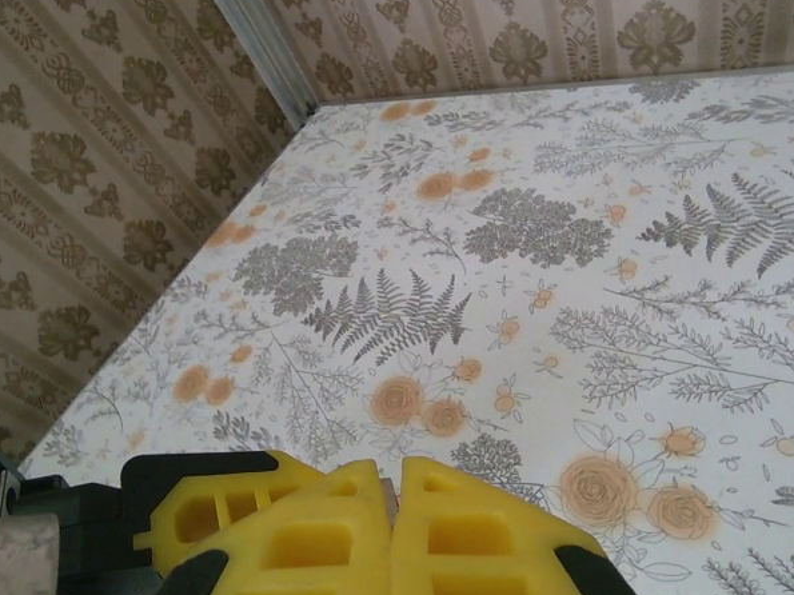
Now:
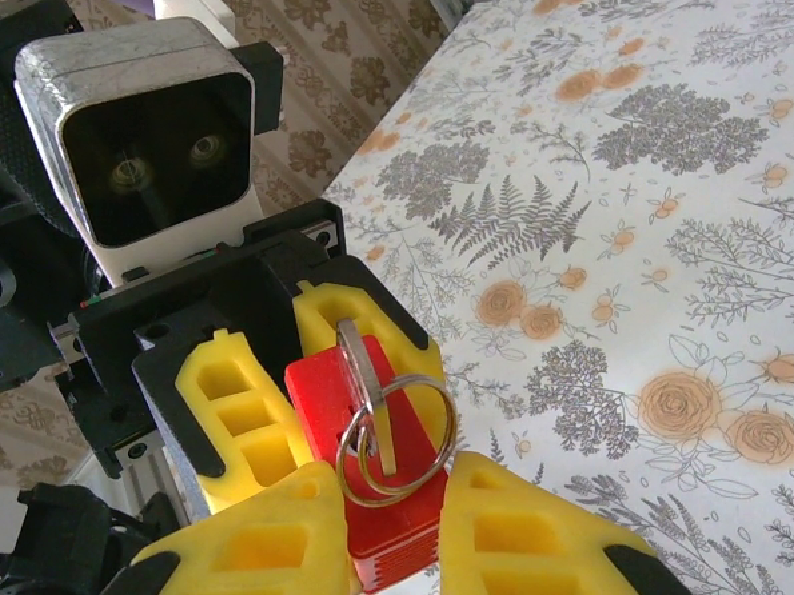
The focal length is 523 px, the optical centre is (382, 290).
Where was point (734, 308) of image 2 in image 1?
[624, 389]
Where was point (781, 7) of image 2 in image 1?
[595, 132]
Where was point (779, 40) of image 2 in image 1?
[601, 158]
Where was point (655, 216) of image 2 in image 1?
[535, 306]
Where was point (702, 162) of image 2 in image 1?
[564, 256]
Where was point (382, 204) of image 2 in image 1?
[243, 300]
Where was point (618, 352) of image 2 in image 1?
[528, 443]
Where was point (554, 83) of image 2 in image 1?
[413, 182]
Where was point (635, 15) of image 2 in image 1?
[477, 128]
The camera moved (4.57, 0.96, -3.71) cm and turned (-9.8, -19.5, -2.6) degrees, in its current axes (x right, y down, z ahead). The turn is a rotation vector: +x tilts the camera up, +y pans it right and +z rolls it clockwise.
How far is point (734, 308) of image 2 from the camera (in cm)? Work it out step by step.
Same point in image 1: (624, 389)
Lens distortion: small
Without the rotation = (624, 389) rotated by (9.8, 19.5, 2.6) degrees = (879, 329)
Parallax in x = 879 - 734 = 145 px
Pixels from centre = 879 - 382 = 497 px
Depth = (focal length × move right - pixels from centre × move ahead) / parallax = (523 × 4.57 - 497 × (-3.71)) / 145 = (2390.11 - (-1843.87)) / 145 = 4233.98 / 145 = 29.2 cm
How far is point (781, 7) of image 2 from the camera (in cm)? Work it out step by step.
Same point in image 1: (595, 132)
Lens distortion: small
Without the rotation = (595, 132) rotated by (9.8, 19.5, 2.6) degrees = (892, -11)
Parallax in x = 892 - 781 = 111 px
Pixels from centre = 892 - 382 = 510 px
Depth = (focal length × move right - pixels from centre × move ahead) / parallax = (523 × 4.57 - 510 × (-3.71)) / 111 = (2390.11 - (-1892.1)) / 111 = 4282.21 / 111 = 38.6 cm
